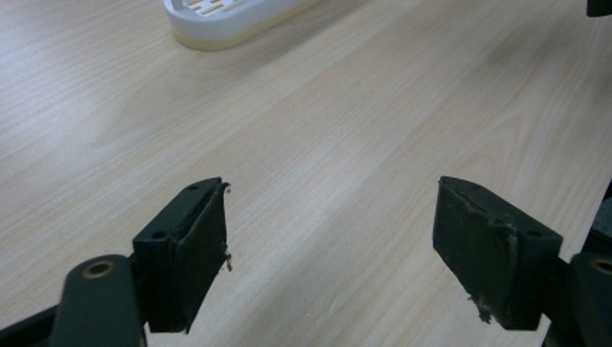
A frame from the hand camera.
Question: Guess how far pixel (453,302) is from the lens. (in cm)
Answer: Close to 14.5 cm.

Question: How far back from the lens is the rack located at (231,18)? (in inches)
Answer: The rack located at (231,18) sits about 8.9 in away.

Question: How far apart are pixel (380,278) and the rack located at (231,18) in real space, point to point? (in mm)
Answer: approx 202 mm

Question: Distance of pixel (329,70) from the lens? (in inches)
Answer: Roughly 9.2 in from the viewpoint.

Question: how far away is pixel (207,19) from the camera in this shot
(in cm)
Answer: Looks like 22.3 cm.

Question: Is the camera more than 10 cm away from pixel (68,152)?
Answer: yes

